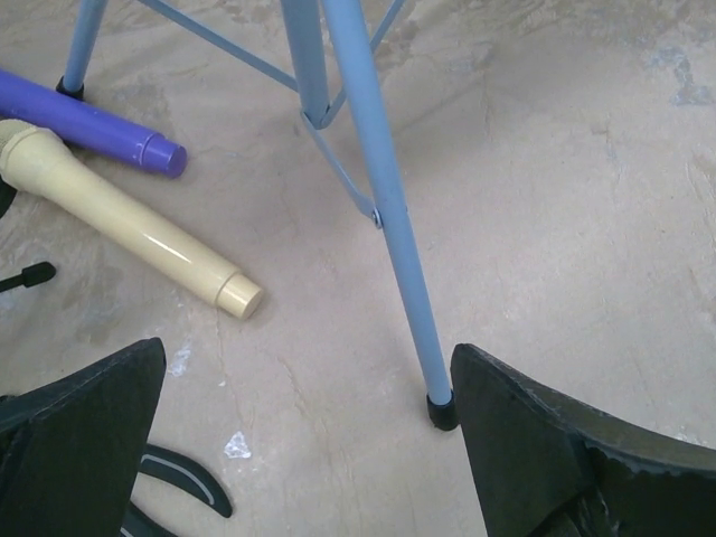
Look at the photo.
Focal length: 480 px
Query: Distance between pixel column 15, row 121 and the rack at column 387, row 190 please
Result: 12.0 inches
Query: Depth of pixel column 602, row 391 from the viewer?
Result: 12.5 inches
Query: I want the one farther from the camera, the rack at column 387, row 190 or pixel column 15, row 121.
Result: pixel column 15, row 121
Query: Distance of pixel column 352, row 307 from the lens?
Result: 13.2 inches
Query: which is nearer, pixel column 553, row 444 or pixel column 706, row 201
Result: pixel column 553, row 444
